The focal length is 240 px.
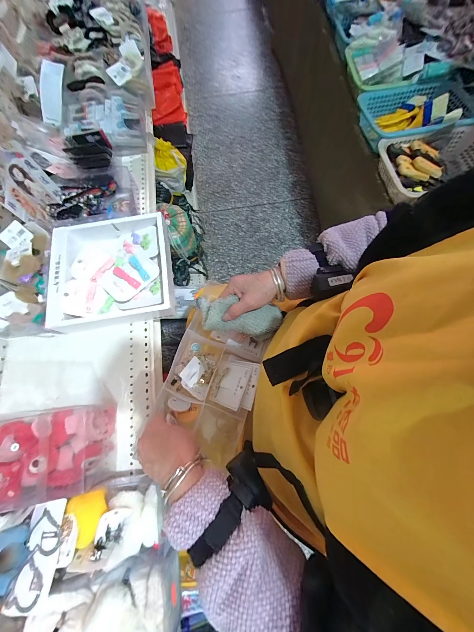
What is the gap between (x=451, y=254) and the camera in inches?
6.78

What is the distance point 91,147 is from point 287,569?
829 millimetres

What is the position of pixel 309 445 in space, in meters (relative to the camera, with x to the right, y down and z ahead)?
(0.079, 0.141, 0.265)

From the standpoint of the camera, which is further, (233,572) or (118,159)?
(118,159)

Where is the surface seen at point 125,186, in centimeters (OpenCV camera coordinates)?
(-26.9, -31.3, 59.0)

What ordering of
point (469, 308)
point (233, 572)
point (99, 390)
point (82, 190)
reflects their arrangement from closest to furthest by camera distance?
point (469, 308)
point (233, 572)
point (99, 390)
point (82, 190)

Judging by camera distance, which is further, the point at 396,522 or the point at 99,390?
the point at 99,390

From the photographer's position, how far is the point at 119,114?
610 millimetres

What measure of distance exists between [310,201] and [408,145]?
24.94 inches

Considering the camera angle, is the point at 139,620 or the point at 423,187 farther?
the point at 423,187

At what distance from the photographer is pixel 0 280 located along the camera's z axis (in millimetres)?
447

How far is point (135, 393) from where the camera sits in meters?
0.465

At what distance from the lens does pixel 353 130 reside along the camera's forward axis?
0.807m

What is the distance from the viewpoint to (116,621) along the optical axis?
0.989 feet

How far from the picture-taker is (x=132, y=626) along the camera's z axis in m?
0.303

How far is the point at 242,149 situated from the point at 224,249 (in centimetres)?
66.8

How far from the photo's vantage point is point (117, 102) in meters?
0.626

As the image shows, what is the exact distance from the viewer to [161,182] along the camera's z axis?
91.0 cm

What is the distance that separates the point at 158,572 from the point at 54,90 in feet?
3.340

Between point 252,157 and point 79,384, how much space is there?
1.464 m

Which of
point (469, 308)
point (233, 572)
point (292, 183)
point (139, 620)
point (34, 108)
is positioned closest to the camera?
point (469, 308)

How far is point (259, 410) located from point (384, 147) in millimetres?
795

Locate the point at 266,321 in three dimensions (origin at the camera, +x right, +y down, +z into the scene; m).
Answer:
(0.052, 0.010, 0.424)
